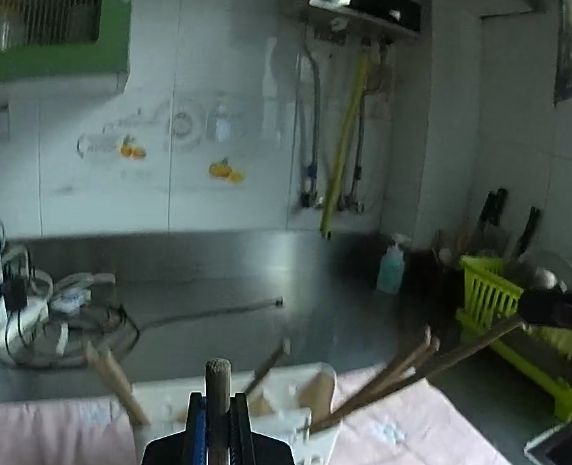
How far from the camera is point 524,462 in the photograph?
46.1 cm

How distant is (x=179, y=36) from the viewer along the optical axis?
90.2 centimetres

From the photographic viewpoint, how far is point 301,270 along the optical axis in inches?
46.08

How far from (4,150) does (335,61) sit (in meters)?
0.89

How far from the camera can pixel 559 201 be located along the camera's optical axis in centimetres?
89.6

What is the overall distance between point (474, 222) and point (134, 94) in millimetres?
1026

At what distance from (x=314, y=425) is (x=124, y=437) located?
0.787 feet

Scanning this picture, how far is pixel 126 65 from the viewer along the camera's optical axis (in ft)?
1.95

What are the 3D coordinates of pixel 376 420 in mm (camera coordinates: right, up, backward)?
(136, -256, -516)

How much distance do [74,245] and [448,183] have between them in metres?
1.05

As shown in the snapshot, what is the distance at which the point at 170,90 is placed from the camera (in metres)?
0.93

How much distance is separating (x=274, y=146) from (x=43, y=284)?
0.68m

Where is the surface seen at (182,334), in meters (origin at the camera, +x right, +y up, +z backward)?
(-0.195, -0.191, -0.726)

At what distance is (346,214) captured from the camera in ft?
3.94

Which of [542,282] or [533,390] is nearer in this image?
[533,390]

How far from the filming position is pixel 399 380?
1.022 ft

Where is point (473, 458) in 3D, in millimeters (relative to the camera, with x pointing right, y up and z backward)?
(272, -289, -446)

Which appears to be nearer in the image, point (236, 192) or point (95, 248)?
point (95, 248)

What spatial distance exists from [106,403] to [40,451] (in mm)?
124

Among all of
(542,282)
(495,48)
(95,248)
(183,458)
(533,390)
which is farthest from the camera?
(495,48)

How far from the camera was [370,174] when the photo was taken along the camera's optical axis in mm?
1189

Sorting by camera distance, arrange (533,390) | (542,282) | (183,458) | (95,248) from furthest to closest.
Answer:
1. (95,248)
2. (542,282)
3. (533,390)
4. (183,458)
